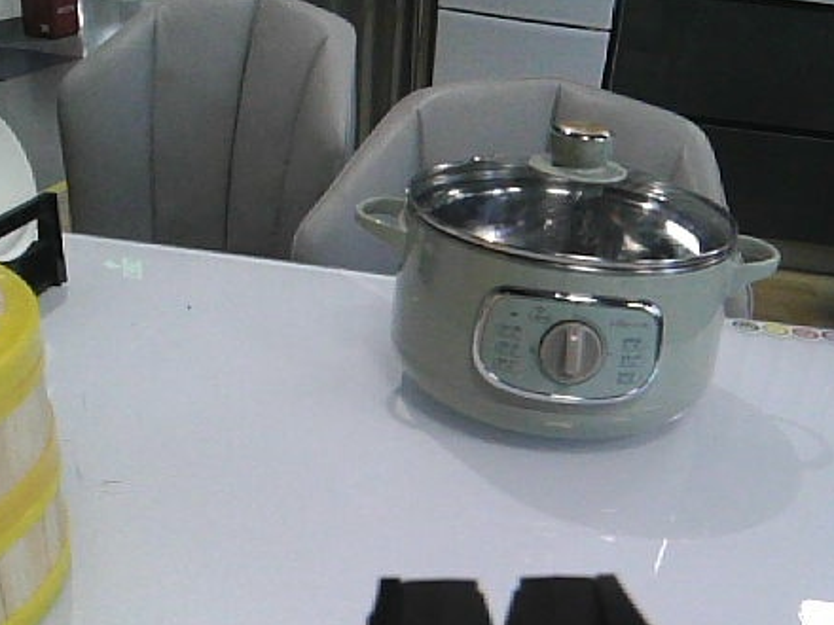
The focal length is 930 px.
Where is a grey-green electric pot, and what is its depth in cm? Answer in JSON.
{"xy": [560, 298], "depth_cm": 57.5}
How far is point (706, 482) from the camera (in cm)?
63.0
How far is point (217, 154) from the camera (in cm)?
151.2
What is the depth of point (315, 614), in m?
0.476
